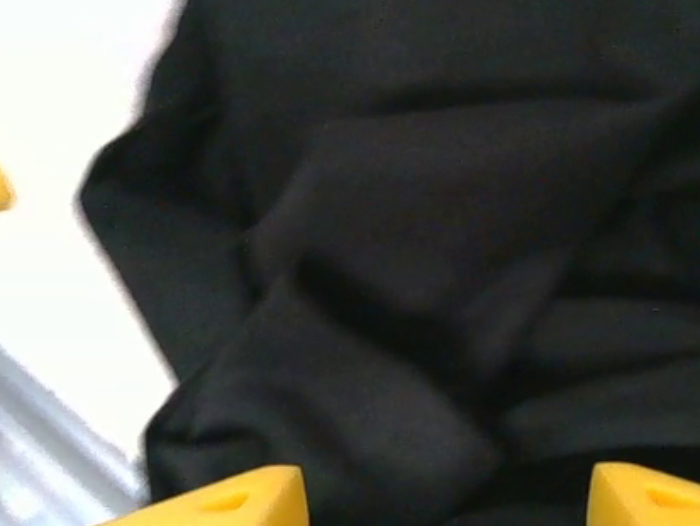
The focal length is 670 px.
Which side would I find the shirt located at [578, 94] on relative to my fingers, left or right?
Right
i need the depth for the shirt located at [578, 94]
14.7 centimeters
